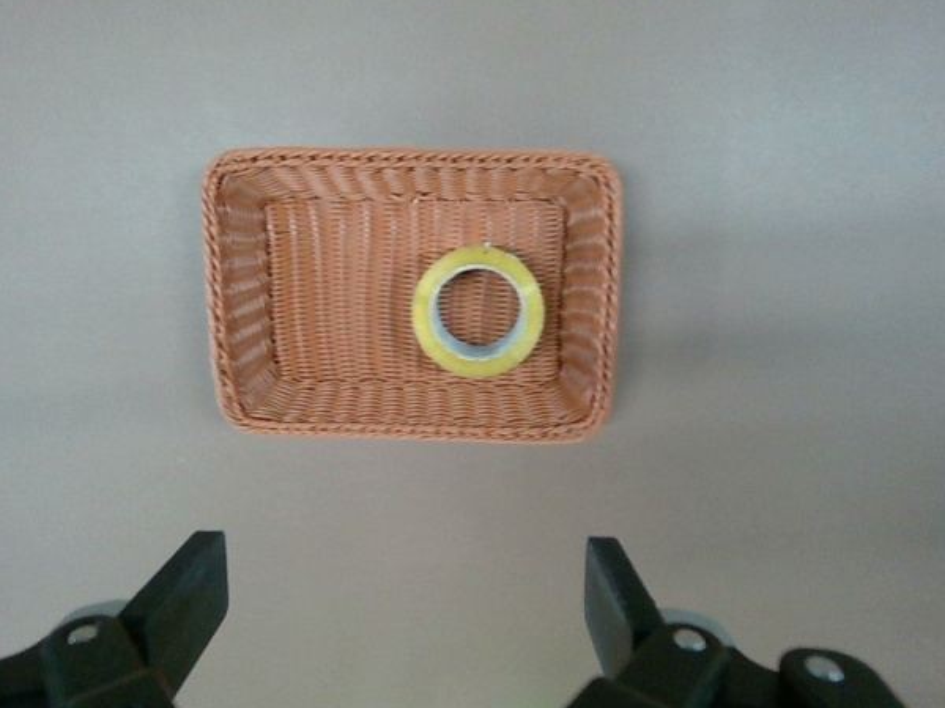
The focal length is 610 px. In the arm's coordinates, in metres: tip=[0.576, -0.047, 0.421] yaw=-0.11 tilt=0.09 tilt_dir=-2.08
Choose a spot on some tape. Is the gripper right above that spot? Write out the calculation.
Tape: pixel (474, 361)
Where the gripper would land: (449, 337)
Error right in the image ≈ 0.022 m
Error up in the image ≈ -0.019 m
Image right, in the arm's axes = (cos(yaw), sin(yaw)) = (cos(-0.11), sin(-0.11)) = (0.994, -0.110)
Image up, in the arm's axes = (-sin(yaw), cos(yaw)) = (0.110, 0.994)
Move = error right * image right + error up * image up = 0.022 * (0.994, -0.110) + (-0.019) * (0.110, 0.994) = (0.020, -0.021) m
New position = tip + move = (0.576, -0.047) + (0.020, -0.021) = (0.596, -0.068) m
Length of the move = sqrt(0.020^2 + (-0.021)^2) = 0.029 m
Lined up (within 0.02 m)? 0.029 >= 0.02, so no
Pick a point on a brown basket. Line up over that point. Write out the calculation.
Brown basket: pixel (323, 238)
Where the gripper would land: (449, 337)
Error right in the image ≈ -0.114 m
Error up in the image ≈ 0.089 m
Image right, in the arm's axes = (cos(yaw), sin(yaw)) = (cos(-0.11), sin(-0.11)) = (0.994, -0.110)
Image up, in the arm's axes = (-sin(yaw), cos(yaw)) = (0.110, 0.994)
Move = error right * image right + error up * image up = -0.114 * (0.994, -0.110) + 0.089 * (0.110, 0.994) = (-0.104, 0.101) m
New position = tip + move = (0.576, -0.047) + (-0.104, 0.101) = (0.472, 0.054) m
Length of the move = sqrt((-0.104)^2 + 0.101^2) = 0.145 m
Lined up before moving (within 0.02 m)? 0.145 >= 0.02, so no
